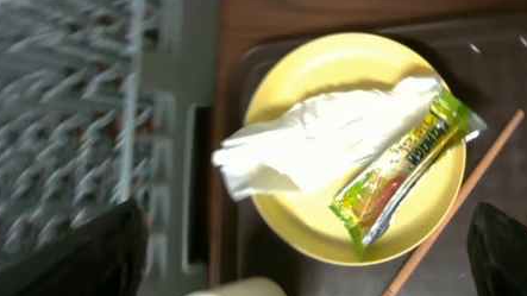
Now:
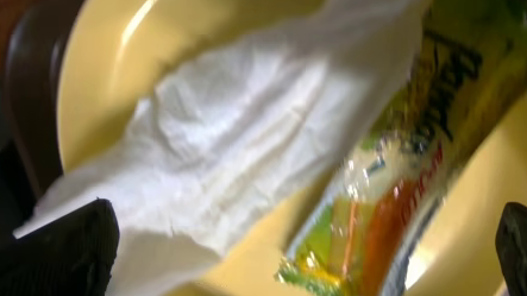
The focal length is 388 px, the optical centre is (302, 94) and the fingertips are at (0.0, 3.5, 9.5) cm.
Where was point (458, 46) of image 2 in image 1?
[441, 120]
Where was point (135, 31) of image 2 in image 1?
[300, 74]
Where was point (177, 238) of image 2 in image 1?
[283, 175]
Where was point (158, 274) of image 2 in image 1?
[270, 187]
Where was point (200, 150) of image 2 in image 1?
[318, 132]
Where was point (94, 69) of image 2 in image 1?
[274, 85]
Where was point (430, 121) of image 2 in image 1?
[422, 149]
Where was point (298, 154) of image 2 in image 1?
[360, 150]
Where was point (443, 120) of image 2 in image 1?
[428, 150]
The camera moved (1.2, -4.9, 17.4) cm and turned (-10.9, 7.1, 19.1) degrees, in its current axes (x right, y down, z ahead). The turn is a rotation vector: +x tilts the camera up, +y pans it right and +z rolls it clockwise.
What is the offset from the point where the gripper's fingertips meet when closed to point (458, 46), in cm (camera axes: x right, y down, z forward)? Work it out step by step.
In image 1: (441, 120)
Lens distortion: small
Corrected for the turn = (441, 120) rotated by (10.9, -7.1, -19.1) degrees = (380, 9)
Shift in x = 380 - 458 = -78 px
Pixels from centre = 380 - 302 = 78 px
Depth = (focal length · move right - pixels from centre · move ahead) / shift = (388 · 1.2 - 78 · 17.4) / (-78) = (465.6 - 1357.2) / (-78) = -891.6 / (-78) = 11.4 cm
Right of the camera = (x - centre x) · depth / focal length = (458 - 302) · 11.4 / 388 = 4.6 cm
Down from the camera = (y - centre y) · depth / focal length = (46 - 94) · 11.4 / 388 = -1.4 cm
From the fingertips = (right, down, depth) - fingertips = (4.6, -1.4, 11.4) - (0.0, 3.5, 9.5) = (4.6, -4.9, 1.9) cm
Between the fingers? no
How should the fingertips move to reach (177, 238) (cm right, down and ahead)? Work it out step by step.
In image 1: (283, 175)
Lens distortion: small
Corrected for the turn = (283, 175) rotated by (10.9, -7.1, -19.1) degrees = (251, 111)
Shift in y = 111 - 238 = -127 px
Pixels from centre = 111 - 94 = 17 px
Depth = (focal length · move down - pixels from centre · move ahead) / shift = (388 · (-4.9) - 17 · 17.4) / (-127) = (-1901.2 - 295.8) / (-127) = -2197 / (-127) = 17.3 cm
Right of the camera = (x - centre x) · depth / focal length = (177 - 302) · 17.3 / 388 = -5.6 cm
Down from the camera = (y - centre y) · depth / focal length = (238 - 94) · 17.3 / 388 = 6.4 cm
From the fingertips = (right, down, depth) - fingertips = (-5.6, 6.4, 17.3) - (0.0, 3.5, 9.5) = (-5.6, 2.9, 7.8) cm
Between the fingers? no
